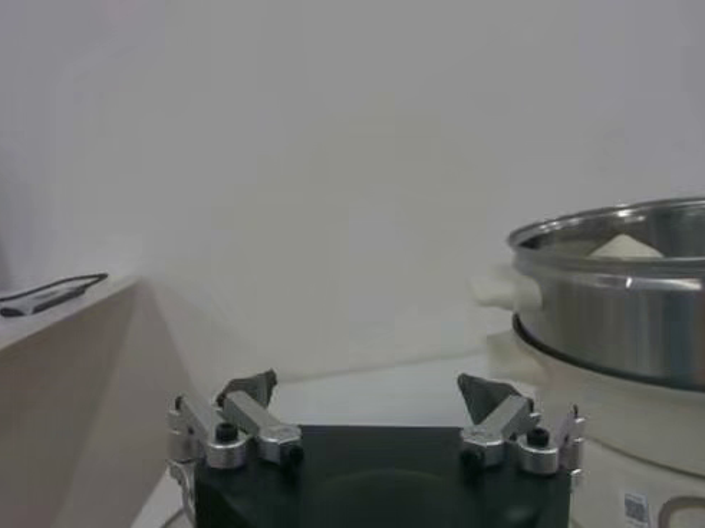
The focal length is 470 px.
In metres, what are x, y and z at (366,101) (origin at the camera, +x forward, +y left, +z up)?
(0.682, -0.021, 0.235)

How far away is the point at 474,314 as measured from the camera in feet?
2.36

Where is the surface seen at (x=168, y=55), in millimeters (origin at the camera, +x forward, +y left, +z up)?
(677, 265, 301)

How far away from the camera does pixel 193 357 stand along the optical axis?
741mm

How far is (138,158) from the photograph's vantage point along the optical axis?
27.52 inches

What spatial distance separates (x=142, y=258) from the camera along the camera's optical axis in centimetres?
71.9

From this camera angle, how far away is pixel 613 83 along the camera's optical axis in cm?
66.9

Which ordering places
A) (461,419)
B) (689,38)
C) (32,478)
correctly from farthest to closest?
(32,478) > (689,38) > (461,419)

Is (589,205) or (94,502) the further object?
(94,502)

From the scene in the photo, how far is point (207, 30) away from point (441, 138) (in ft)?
1.21

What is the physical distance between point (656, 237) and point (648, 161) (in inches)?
11.40

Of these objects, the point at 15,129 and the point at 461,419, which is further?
the point at 15,129

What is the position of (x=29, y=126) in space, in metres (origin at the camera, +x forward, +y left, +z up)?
(0.696, 0.481, 0.204)

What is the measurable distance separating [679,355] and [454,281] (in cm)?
45.7

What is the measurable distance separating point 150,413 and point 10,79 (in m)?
0.55

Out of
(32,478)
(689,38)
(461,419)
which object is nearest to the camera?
(461,419)

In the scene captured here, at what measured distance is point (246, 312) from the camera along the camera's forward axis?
0.73 meters

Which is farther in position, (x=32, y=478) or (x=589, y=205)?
(x=32, y=478)

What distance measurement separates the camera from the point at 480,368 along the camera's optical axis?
67.9 centimetres

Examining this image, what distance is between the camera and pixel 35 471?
0.78 meters

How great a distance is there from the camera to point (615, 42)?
66.1cm

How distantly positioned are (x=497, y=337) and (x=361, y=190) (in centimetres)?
36.0

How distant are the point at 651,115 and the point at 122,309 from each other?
2.745 ft
